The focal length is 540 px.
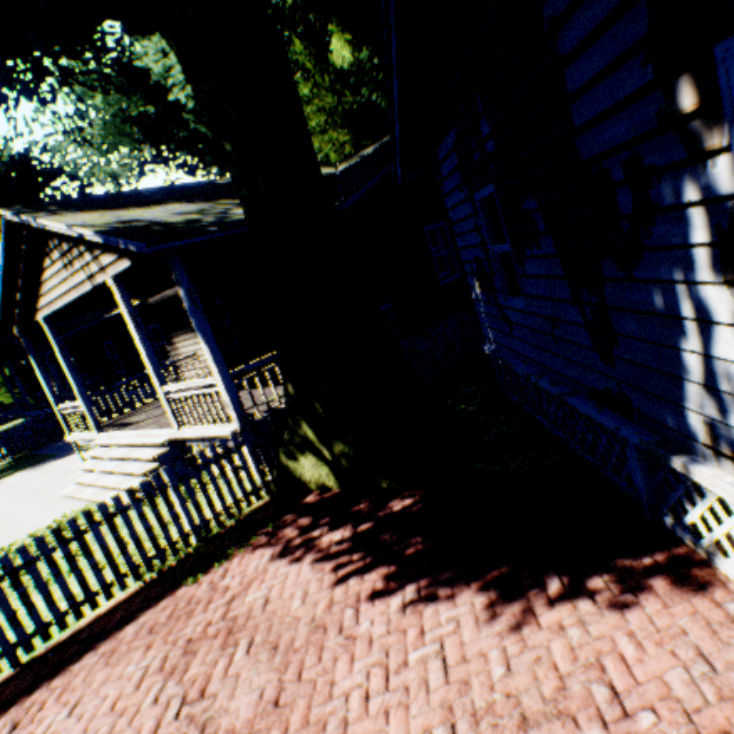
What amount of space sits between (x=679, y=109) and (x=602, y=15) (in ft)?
2.95

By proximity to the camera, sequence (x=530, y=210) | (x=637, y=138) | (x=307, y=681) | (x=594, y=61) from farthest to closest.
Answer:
(x=530, y=210), (x=307, y=681), (x=594, y=61), (x=637, y=138)

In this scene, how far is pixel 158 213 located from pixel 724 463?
1054 centimetres

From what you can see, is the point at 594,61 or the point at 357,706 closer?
the point at 594,61

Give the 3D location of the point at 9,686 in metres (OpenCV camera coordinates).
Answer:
(-3.99, 3.59, 6.10)

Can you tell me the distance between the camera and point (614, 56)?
3.27 meters

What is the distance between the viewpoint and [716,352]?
317cm

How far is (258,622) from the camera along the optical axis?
561 centimetres

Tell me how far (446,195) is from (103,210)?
722 centimetres

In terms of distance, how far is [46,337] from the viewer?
2936cm

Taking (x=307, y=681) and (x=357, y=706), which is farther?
(x=307, y=681)

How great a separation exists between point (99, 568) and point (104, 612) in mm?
557

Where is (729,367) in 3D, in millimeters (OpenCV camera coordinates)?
(2162, 9, 3086)

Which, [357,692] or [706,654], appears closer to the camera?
[706,654]

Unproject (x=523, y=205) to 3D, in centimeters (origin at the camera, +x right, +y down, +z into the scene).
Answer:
(167, -170, 564)

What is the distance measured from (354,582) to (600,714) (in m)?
2.92

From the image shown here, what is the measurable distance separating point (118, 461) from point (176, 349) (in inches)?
341

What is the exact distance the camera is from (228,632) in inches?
221

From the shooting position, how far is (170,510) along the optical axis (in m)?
7.84

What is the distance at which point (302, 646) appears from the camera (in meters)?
4.99

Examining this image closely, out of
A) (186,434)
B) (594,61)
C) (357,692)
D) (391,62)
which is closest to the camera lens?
(594,61)

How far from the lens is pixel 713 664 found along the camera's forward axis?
334 cm

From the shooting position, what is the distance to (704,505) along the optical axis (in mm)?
4032
